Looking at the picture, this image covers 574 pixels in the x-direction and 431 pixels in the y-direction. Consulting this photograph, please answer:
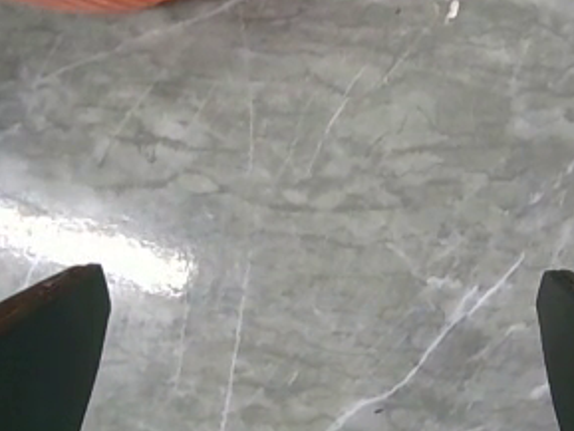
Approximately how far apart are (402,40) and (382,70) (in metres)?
0.014

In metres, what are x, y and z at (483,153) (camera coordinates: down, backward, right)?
(-0.024, -0.301, 0.077)

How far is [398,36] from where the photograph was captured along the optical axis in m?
0.301

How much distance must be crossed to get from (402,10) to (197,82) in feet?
0.283

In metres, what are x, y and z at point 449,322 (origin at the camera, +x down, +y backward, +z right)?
(0.043, -0.312, 0.066)

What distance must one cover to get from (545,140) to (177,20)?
0.501ft

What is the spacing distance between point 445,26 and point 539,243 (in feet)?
0.303

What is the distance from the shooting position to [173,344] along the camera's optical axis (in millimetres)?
331

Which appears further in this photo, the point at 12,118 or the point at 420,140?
the point at 12,118

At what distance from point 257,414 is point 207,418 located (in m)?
0.021

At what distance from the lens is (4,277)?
34.0cm

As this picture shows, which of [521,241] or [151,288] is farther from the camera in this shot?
[151,288]

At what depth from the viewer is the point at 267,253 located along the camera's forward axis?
32.0 centimetres

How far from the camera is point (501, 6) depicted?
0.294 meters

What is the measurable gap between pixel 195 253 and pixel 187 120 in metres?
0.054

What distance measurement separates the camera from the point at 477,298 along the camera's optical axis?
0.309 meters

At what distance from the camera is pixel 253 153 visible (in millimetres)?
316

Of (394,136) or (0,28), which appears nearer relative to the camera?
(394,136)

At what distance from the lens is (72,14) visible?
32.1 cm

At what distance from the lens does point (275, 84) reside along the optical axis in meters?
0.311

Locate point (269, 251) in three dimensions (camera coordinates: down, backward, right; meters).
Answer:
(0.014, -0.320, -0.007)
